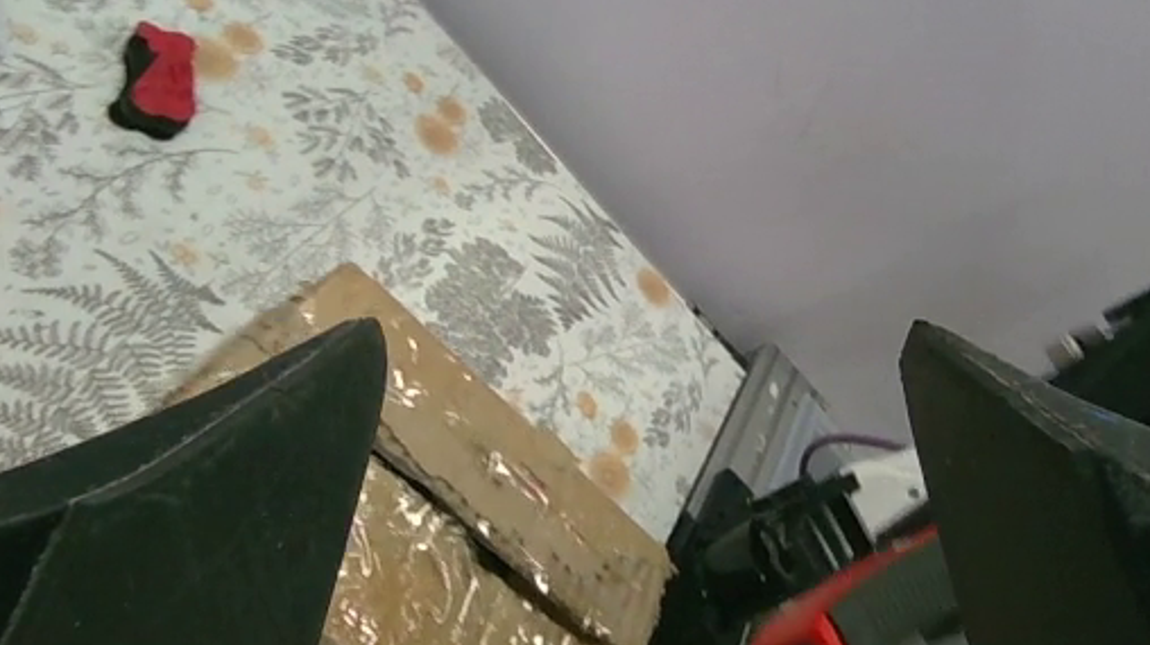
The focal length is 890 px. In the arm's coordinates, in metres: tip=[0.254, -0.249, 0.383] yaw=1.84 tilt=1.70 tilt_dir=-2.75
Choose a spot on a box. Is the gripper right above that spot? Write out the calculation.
Box: pixel (496, 600)
Spot straight below the gripper: below the picture
Error right in the picture: about 0.066 m
Error up in the picture: about 0.034 m
Picture right, in the arm's axes = (cos(yaw), sin(yaw)) = (cos(1.84), sin(1.84)) = (-0.266, 0.964)
Picture up, in the arm's axes = (-sin(yaw), cos(yaw)) = (-0.964, -0.266)
Move = error right * picture right + error up * picture up = 0.066 * (-0.266, 0.964) + 0.034 * (-0.964, -0.266) = (-0.050, 0.055) m
Target = tip + move = (0.254, -0.249) + (-0.050, 0.055) = (0.204, -0.194) m
Distance to move = sqrt((-0.050)^2 + 0.055^2) = 0.074 m
Lined up (within 0.02 m)? 0.074 >= 0.02, so no
